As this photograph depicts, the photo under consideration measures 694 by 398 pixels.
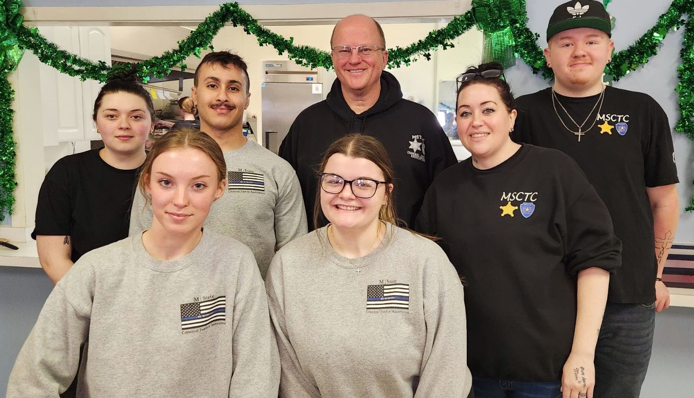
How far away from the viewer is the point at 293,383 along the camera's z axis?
5.07 feet

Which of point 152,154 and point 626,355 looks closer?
point 152,154

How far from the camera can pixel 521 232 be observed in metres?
1.56

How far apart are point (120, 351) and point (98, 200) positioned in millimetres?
751

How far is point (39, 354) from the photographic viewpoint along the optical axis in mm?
1345

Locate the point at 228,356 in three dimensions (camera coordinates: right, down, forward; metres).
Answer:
(-0.35, 0.46, 1.46)

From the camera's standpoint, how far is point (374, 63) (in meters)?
2.05

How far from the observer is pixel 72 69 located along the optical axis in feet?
9.45

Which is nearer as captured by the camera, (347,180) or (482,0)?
(347,180)

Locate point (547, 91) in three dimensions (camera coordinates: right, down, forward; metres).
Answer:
(0.79, -0.42, 1.97)

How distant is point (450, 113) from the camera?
593cm

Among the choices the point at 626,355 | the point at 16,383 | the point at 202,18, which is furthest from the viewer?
the point at 202,18

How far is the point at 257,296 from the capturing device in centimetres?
150

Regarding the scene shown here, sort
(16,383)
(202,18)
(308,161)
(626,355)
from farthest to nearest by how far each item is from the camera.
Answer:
(202,18) > (308,161) > (626,355) > (16,383)

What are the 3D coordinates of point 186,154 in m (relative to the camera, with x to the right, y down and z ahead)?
(-0.46, -0.13, 1.42)

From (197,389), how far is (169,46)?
4822 millimetres

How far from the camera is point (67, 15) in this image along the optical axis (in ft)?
9.41

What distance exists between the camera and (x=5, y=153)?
2922 millimetres

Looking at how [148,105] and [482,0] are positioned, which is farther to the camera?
[482,0]

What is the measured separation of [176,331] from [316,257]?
1.51ft

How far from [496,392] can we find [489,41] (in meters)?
1.71

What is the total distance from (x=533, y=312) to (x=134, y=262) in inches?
47.9

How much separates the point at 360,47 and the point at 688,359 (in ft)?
7.78
